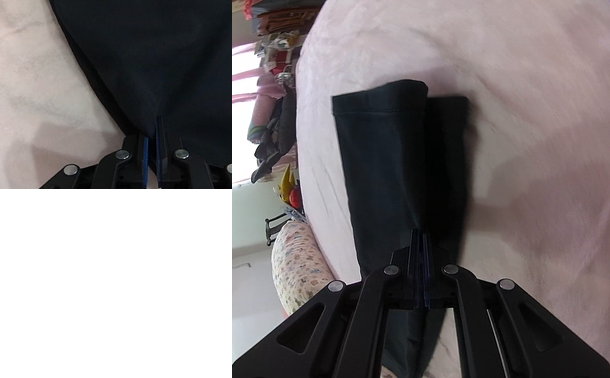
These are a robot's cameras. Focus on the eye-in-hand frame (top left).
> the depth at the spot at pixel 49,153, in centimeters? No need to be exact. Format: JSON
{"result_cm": 12}
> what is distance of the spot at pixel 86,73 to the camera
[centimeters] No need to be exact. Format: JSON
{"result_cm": 12}
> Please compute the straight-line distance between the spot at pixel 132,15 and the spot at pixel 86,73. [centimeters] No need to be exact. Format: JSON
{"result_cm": 5}
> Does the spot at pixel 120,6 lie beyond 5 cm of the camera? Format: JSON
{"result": true}
